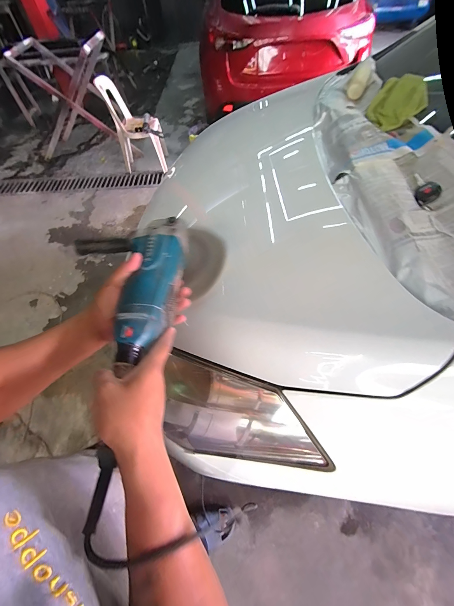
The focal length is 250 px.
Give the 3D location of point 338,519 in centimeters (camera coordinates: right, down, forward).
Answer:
(47.1, 91.6, 106.7)

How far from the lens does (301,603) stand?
0.912 m

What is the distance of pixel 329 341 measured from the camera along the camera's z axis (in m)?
0.493

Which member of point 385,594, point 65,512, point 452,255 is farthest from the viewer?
point 385,594

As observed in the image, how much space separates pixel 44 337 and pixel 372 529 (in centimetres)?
141.4

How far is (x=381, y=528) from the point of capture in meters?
1.047

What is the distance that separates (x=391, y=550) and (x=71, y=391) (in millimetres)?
1667

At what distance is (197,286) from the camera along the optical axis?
53.8cm

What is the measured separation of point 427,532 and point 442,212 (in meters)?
1.321

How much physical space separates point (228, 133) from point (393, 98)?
94.8cm

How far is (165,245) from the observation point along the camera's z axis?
0.428 m

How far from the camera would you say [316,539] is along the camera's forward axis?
1023 mm

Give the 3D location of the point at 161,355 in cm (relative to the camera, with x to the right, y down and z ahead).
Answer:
(-8.5, 6.8, 32.7)

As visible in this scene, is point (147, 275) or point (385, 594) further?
point (385, 594)

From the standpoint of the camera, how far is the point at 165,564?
21.4 cm

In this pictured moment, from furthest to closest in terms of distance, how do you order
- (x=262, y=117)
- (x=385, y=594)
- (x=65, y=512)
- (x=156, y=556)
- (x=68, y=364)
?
1. (x=262, y=117)
2. (x=385, y=594)
3. (x=68, y=364)
4. (x=65, y=512)
5. (x=156, y=556)

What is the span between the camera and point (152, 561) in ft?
0.704

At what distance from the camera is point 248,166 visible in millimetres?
1692

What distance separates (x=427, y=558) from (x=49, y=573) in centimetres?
149.1

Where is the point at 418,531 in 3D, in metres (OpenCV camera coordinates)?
(0.799, 0.955, 1.053)

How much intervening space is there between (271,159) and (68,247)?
179.4 cm

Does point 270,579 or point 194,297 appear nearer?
point 194,297

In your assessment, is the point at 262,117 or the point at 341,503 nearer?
the point at 341,503
